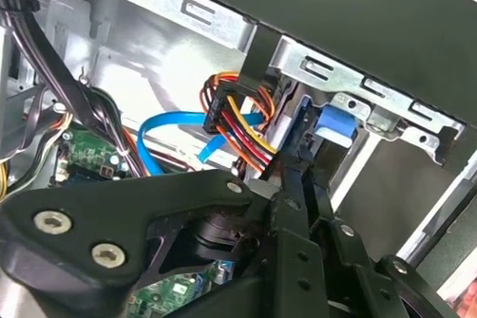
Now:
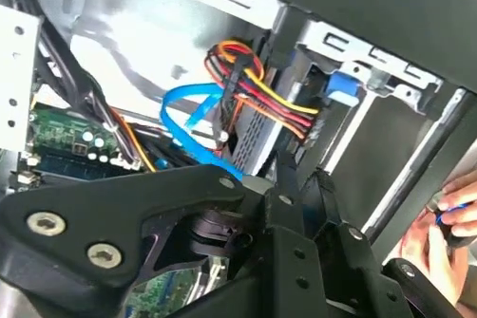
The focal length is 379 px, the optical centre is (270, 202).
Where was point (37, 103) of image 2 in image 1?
[73, 123]
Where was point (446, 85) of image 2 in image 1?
[469, 132]
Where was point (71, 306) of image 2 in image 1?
on the gripper
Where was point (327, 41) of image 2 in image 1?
[306, 66]
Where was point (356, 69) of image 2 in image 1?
[352, 104]
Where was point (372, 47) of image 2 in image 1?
[364, 77]
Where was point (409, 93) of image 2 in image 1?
[423, 138]
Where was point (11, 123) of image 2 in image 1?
out of view
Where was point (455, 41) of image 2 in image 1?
[476, 75]
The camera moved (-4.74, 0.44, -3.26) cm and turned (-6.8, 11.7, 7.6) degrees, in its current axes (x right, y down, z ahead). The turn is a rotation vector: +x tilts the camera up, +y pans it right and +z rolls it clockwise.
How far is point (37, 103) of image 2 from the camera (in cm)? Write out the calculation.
In image 1: (73, 123)
Lens distortion: small
With the camera's turn undone = (73, 123) rotated by (6.8, -11.7, -7.6) degrees = (-62, 97)
Shift in x = -62 - 37 = -99 px
Pixels from centre = -62 - 270 = -332 px
Depth = (focal length * move right - pixels from centre * move ahead) / shift = (379 * (-4.74) - (-332) * (-3.26)) / (-99) = (-1796.46 - 1082.32) / (-99) = -2878.78 / (-99) = 29.1 cm
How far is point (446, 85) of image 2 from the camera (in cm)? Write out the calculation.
In image 1: (469, 132)
Lens distortion: small
With the camera's turn undone = (469, 132) rotated by (6.8, -11.7, -7.6) degrees = (370, 72)
Shift in x = 370 - 446 = -76 px
Pixels from centre = 370 - 270 = 100 px
Depth = (focal length * move right - pixels from centre * move ahead) / shift = (379 * (-4.74) - 100 * (-3.26)) / (-76) = (-1796.46 - (-326)) / (-76) = -1470.46 / (-76) = 19.3 cm
